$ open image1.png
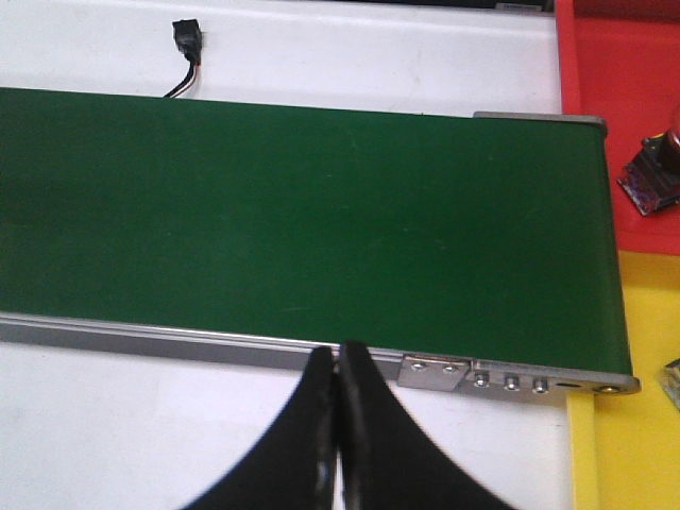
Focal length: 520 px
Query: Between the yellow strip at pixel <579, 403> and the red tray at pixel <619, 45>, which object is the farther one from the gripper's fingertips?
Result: the red tray
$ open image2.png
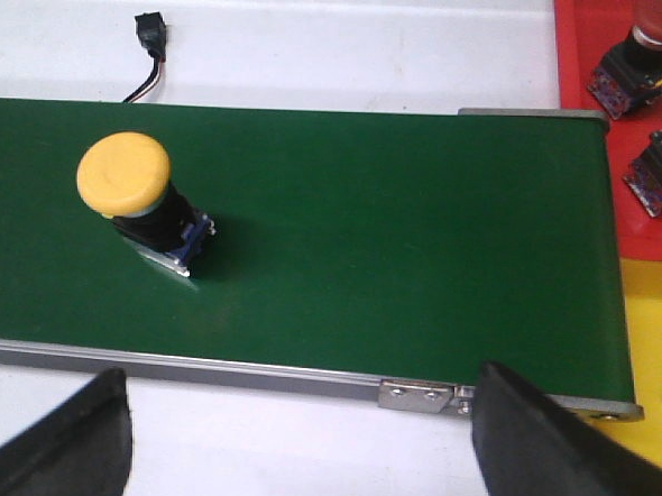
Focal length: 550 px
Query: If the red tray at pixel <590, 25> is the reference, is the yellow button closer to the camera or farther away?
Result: closer
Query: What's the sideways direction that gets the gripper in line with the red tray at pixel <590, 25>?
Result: right
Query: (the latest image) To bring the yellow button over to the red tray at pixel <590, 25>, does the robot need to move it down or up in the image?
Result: up
